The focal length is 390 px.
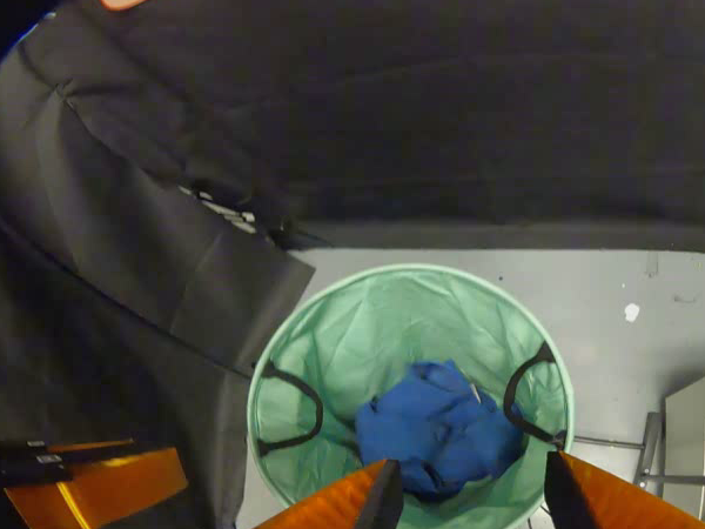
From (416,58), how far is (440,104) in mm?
124

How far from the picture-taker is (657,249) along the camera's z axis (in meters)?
0.842

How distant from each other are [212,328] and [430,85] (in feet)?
2.793

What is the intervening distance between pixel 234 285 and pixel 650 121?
43.26 inches

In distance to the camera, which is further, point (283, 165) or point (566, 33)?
point (283, 165)

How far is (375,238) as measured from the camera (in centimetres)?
116.0

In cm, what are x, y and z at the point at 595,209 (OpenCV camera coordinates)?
(59.7, -17.7, 80.2)

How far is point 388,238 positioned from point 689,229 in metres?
0.896

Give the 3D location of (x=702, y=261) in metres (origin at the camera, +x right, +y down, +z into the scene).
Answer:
(0.990, -0.048, 0.745)

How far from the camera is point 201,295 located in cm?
96.9

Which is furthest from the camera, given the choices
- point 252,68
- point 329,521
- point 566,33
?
point 252,68

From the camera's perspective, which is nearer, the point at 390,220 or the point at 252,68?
the point at 252,68

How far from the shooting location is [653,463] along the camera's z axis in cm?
52.4

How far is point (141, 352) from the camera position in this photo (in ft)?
2.620

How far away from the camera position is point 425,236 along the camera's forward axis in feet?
3.637

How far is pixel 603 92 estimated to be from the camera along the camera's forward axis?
51.8 centimetres

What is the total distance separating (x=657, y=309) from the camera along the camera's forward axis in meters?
0.753

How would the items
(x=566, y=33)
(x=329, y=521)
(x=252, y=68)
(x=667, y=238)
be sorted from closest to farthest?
(x=329, y=521) → (x=566, y=33) → (x=252, y=68) → (x=667, y=238)

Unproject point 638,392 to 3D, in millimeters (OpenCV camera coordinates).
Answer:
(675, 344, 663)

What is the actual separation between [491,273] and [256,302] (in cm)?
70.8

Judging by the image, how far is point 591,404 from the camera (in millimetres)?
708

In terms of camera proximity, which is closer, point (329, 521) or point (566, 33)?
point (329, 521)

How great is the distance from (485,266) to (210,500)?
3.844 feet
